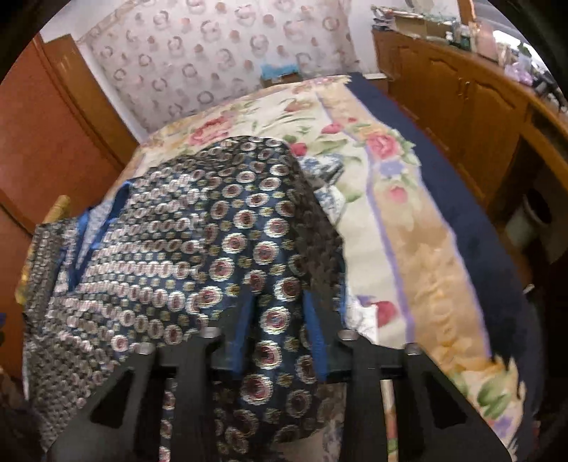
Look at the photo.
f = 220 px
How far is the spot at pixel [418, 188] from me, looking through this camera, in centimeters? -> 44.7
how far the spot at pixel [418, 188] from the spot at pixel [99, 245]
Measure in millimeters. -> 639
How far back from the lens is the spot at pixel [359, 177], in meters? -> 0.505
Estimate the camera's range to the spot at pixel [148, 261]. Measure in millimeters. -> 171
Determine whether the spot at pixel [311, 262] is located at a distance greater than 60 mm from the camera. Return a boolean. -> true
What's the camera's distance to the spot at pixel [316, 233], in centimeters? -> 18.1
